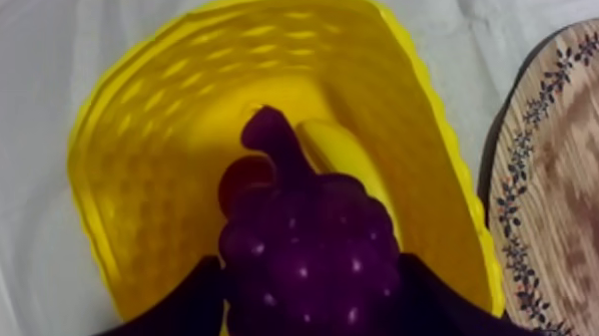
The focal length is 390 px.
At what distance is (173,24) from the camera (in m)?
0.179

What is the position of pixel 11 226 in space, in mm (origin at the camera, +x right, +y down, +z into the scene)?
(-290, 58, 308)

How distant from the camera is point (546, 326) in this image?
0.248 metres

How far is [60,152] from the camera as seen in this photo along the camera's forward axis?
30.3 cm

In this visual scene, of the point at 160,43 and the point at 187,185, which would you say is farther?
the point at 187,185

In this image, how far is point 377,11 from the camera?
170mm

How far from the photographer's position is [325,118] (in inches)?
10.96

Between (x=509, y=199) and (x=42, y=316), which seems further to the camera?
(x=42, y=316)

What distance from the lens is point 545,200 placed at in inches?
10.08

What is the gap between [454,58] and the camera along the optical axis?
27.3 cm

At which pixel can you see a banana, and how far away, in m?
(338, 153), 0.248 m

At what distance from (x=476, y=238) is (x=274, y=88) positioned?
177mm

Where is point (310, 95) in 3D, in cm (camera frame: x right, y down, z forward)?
(0.8, -5.3, 28.2)

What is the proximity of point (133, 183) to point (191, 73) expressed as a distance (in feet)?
0.254

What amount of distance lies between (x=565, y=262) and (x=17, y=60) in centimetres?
54.5

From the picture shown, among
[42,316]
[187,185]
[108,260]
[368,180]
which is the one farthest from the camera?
[42,316]

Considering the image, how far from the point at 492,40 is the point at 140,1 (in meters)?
0.301

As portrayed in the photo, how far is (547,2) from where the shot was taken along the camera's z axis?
261mm

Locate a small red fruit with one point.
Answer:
[234, 183]
